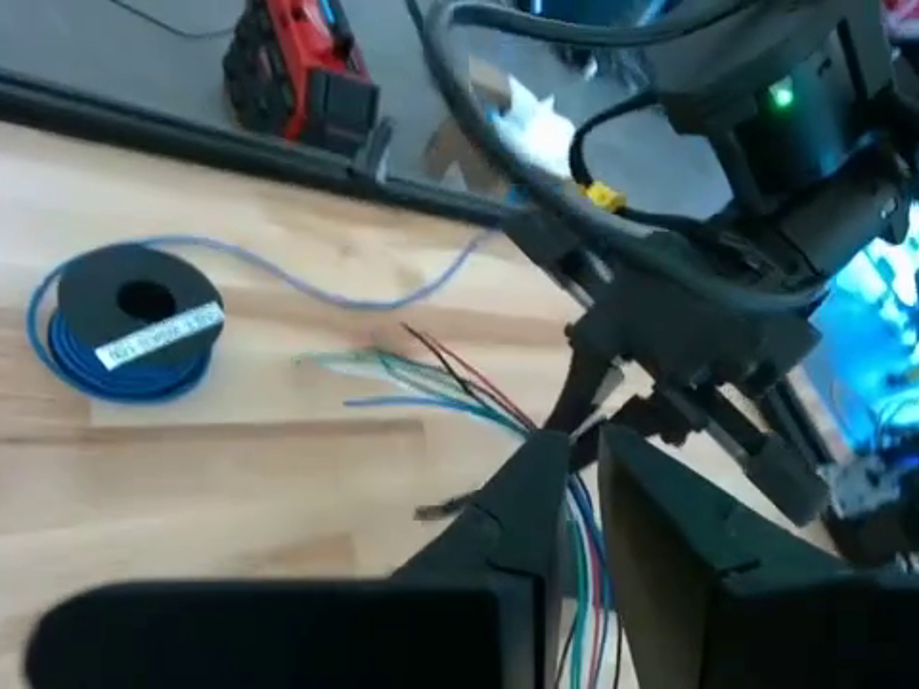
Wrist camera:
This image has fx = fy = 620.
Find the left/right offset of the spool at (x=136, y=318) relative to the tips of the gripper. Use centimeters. 19.5 left
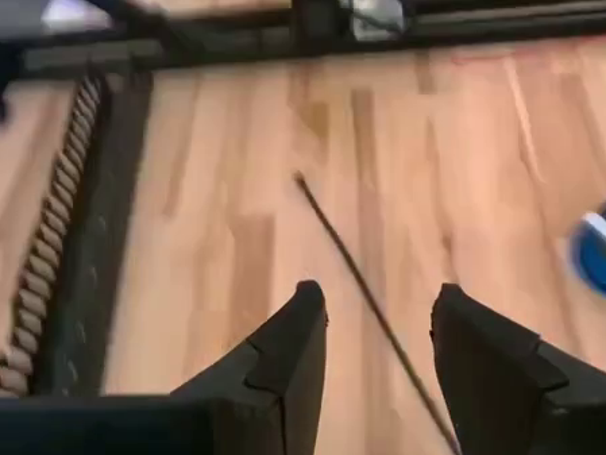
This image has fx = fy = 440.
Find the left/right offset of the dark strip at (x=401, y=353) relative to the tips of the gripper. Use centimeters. 3.3 right
